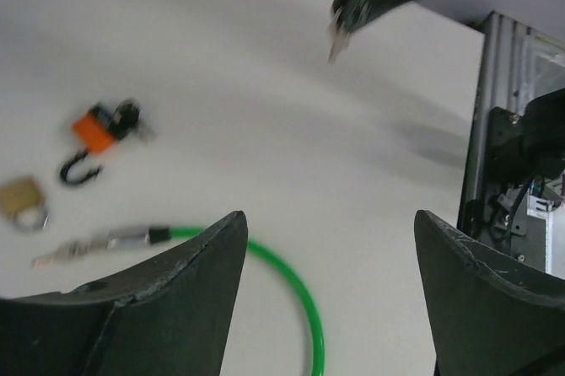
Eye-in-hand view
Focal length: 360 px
Before I go further, how long is the brass padlock? Measure in m. Tell me briefly.
Roughly 0.056 m at its longest.

Can you tell how far the brass padlock is from the camera? Measure in m. Tell me briefly.
The brass padlock sits about 0.366 m away.

